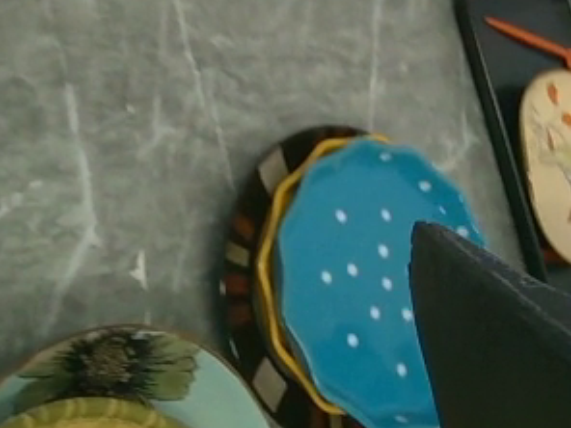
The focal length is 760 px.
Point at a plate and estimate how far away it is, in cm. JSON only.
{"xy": [346, 232], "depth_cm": 51.1}
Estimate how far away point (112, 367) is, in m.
0.397
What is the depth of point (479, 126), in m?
0.706
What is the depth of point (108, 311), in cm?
46.1
